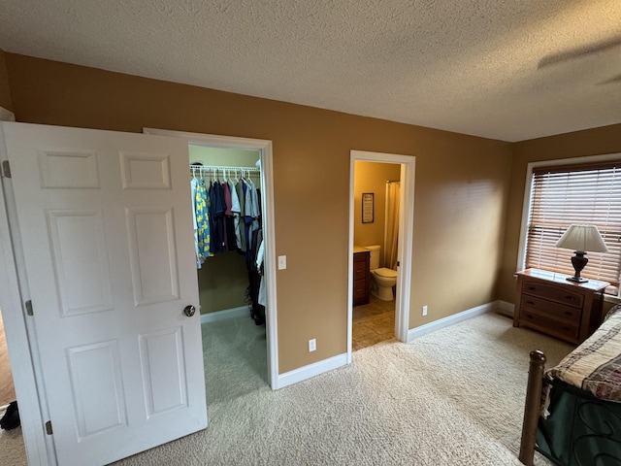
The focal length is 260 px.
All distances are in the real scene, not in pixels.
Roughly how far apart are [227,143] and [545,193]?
379 cm

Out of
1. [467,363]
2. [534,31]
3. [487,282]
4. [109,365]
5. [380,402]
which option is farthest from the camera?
[487,282]

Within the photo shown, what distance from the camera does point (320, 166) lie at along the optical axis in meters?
2.16

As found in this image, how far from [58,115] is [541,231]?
15.6 feet

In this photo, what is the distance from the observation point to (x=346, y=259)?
2.42m

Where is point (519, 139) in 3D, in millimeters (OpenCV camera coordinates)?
(2659, -1191, 3299)

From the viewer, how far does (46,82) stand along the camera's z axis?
1371 millimetres

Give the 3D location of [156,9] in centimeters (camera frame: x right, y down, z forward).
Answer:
(-61, -88, 102)

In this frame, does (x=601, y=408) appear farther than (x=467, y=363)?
No

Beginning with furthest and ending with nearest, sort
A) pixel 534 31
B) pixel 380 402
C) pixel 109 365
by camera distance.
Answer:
pixel 380 402, pixel 109 365, pixel 534 31

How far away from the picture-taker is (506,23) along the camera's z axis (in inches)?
44.2

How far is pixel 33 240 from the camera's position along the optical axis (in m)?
1.30

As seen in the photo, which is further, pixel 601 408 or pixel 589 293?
pixel 589 293

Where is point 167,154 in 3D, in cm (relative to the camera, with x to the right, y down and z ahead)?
(-84, -46, 152)

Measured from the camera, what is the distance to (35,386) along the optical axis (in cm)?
140

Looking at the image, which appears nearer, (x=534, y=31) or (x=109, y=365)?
(x=534, y=31)

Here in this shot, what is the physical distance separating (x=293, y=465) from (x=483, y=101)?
9.42 ft

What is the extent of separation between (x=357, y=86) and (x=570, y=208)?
3.12 metres

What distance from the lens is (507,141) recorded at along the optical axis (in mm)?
3377

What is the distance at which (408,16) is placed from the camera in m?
1.08

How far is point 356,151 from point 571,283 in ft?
8.81

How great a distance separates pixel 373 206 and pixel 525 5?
3.42 meters

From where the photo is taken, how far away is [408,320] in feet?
9.60
